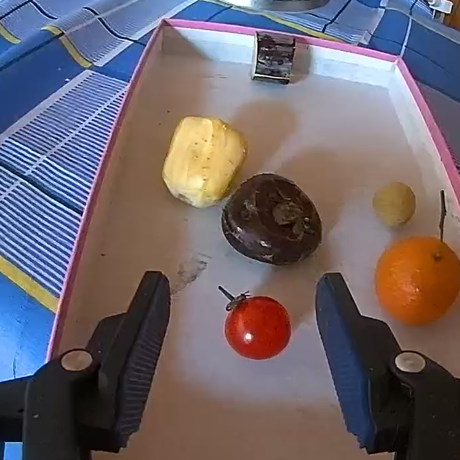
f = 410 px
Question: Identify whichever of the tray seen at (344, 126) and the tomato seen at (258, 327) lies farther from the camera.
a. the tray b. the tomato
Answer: a.

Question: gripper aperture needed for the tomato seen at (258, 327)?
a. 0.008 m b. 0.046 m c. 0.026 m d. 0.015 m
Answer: c.

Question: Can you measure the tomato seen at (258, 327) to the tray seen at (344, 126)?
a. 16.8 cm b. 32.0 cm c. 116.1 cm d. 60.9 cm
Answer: a.

